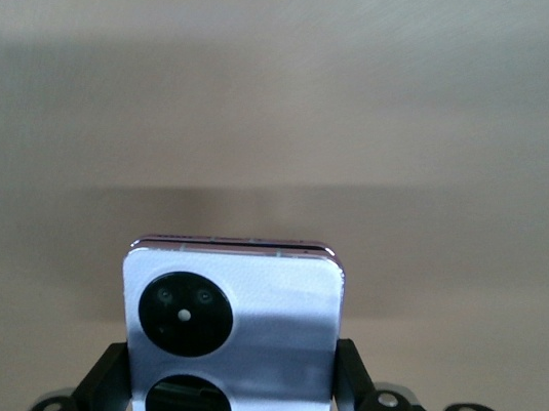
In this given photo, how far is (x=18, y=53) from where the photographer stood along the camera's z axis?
189 millimetres

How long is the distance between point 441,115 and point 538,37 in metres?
0.06

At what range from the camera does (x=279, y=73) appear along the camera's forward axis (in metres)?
0.20

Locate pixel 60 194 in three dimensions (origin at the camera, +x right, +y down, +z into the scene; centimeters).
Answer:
(-12.1, -0.6, 21.8)

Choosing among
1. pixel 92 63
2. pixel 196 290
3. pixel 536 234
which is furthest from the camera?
pixel 536 234

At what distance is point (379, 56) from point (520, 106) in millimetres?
83

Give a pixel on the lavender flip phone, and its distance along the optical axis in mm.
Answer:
[233, 338], 138 mm

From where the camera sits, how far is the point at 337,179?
226mm

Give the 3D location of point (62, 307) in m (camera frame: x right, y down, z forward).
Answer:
(-0.136, 0.066, 0.247)

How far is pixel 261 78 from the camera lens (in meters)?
0.20

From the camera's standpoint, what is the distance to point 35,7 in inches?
7.18

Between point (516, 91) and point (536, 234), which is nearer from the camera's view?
point (516, 91)

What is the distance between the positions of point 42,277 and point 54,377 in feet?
0.28

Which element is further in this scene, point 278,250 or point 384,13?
point 384,13

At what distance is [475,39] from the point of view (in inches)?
7.94

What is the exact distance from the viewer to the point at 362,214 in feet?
0.77

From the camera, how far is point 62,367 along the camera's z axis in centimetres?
26.7

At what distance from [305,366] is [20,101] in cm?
18.9
